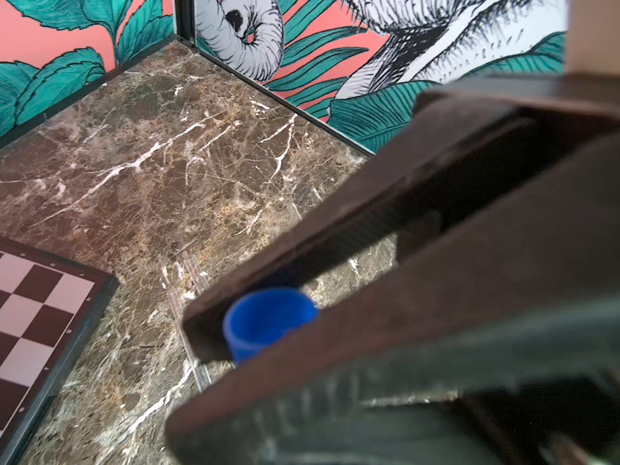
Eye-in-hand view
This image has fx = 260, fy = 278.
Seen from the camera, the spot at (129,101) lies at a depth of 41.1 cm.
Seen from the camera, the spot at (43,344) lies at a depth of 22.9 cm.
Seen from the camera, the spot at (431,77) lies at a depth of 48.5 cm.
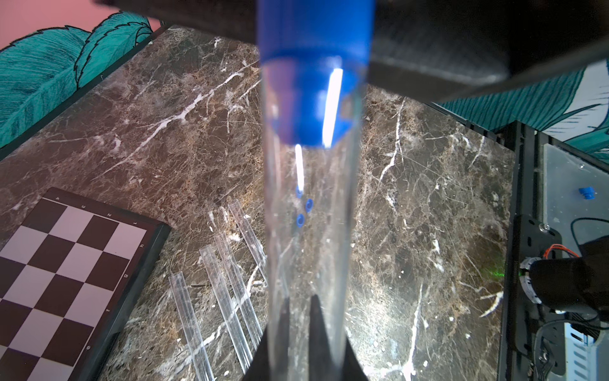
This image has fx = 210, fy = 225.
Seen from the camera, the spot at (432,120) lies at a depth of 42.8 cm.
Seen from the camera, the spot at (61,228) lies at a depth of 24.4 cm.
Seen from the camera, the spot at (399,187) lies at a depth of 36.2 cm.
